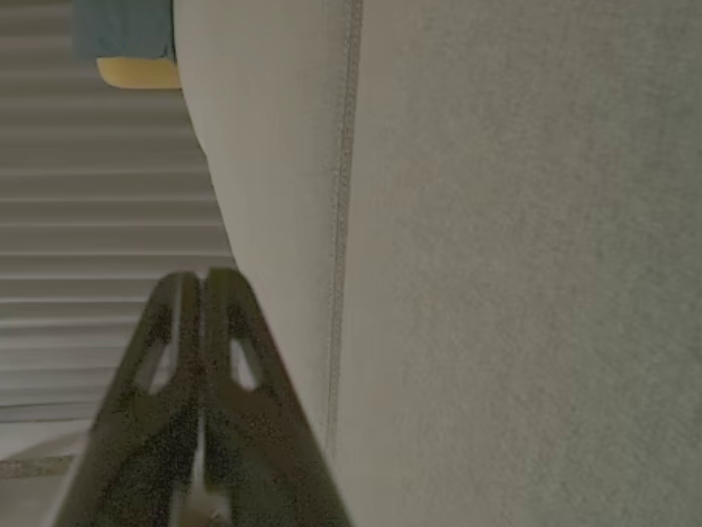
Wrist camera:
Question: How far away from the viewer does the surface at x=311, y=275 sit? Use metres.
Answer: 0.709

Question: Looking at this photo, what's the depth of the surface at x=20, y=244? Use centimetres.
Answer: 378.9

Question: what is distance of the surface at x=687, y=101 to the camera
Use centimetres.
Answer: 17.3

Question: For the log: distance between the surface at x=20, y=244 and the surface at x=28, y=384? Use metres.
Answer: 0.832

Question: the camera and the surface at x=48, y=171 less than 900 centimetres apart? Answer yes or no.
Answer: Yes.

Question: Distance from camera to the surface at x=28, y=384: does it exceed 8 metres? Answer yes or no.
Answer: No.

